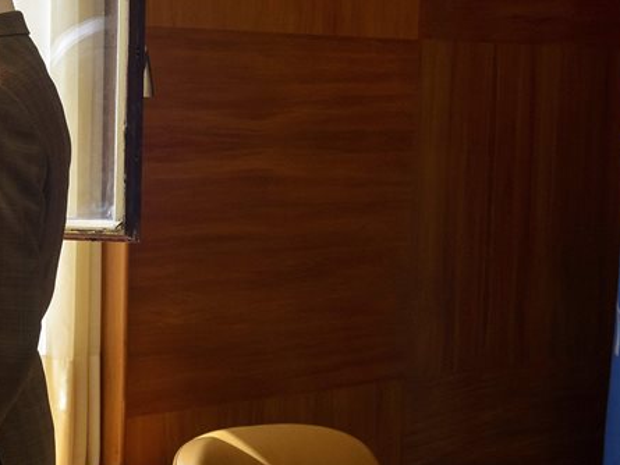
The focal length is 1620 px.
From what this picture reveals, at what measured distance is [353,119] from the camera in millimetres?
3351

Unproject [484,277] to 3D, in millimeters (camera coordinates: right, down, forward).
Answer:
(398, 104, 3715)

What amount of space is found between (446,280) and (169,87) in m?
0.94

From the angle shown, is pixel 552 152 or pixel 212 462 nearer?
pixel 212 462

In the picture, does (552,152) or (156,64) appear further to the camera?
(552,152)

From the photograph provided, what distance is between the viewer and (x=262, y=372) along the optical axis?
3.21 metres

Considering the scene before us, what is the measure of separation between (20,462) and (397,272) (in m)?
1.48

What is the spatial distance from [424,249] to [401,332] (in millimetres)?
190

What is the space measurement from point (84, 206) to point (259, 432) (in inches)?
24.0

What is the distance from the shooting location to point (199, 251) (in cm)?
305

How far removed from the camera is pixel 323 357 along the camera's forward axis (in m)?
3.34

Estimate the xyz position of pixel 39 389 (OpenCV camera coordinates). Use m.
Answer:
(-0.37, 0.22, 2.23)

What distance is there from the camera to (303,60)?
10.6 ft

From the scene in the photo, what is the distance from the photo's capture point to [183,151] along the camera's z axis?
3003 millimetres

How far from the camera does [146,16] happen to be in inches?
115

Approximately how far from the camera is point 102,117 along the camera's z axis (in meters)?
2.59

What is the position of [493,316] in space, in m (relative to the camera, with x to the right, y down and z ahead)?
(0.42, 0.19, 3.75)

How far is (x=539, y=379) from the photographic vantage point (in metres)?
3.89

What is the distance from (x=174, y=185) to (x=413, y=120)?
707mm

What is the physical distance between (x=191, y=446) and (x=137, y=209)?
49 cm
